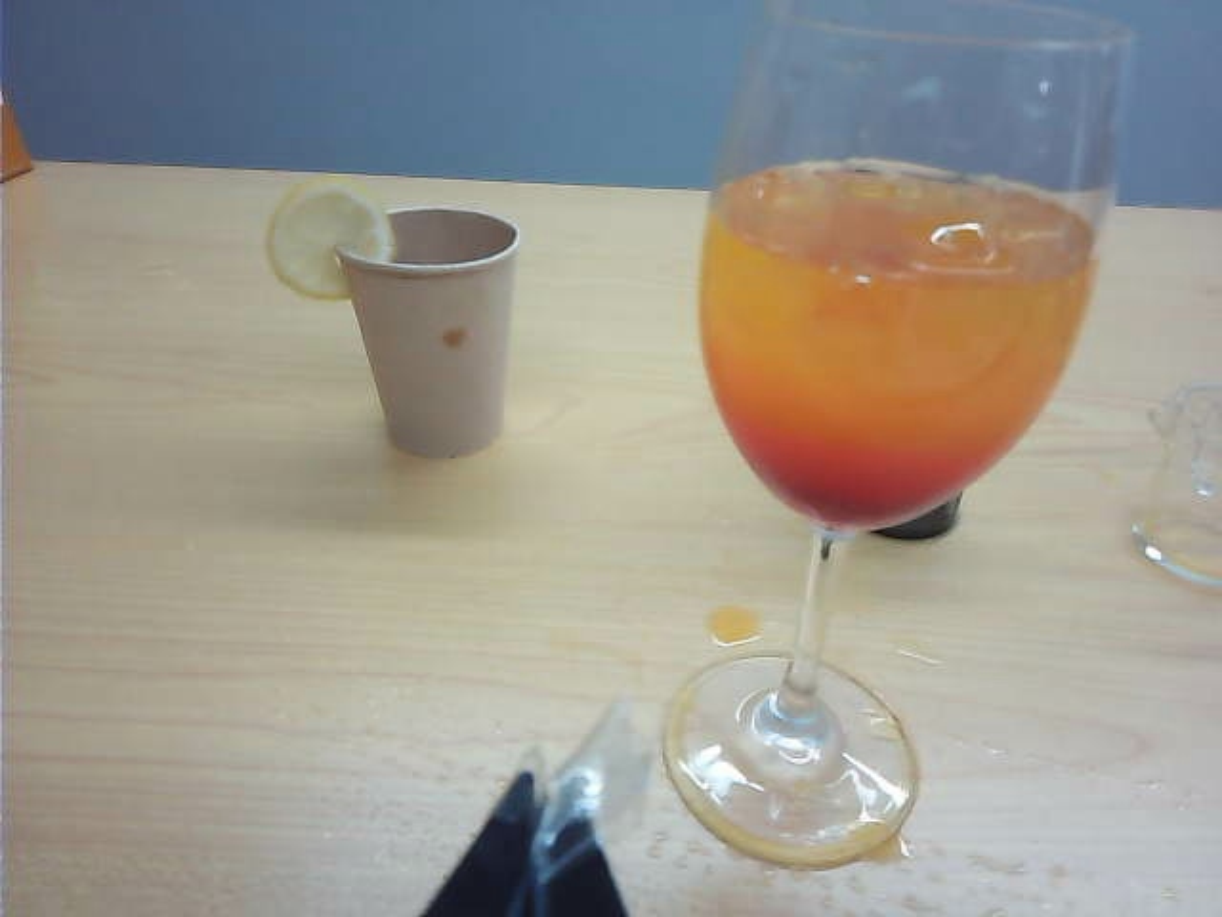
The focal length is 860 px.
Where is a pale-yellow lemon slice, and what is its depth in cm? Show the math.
Pixel: (327, 237)
Edges: (281, 281), (361, 197)
Span in the image = √((361 − 281)² + (281 − 197)²) = 116 px
True span ≈ 4.5 cm
Depth = focal length × true span / span in the image = 860 × 4.5 / 116 = 33.4 cm
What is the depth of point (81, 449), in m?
0.385
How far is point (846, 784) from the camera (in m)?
0.250
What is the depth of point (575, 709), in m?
0.273
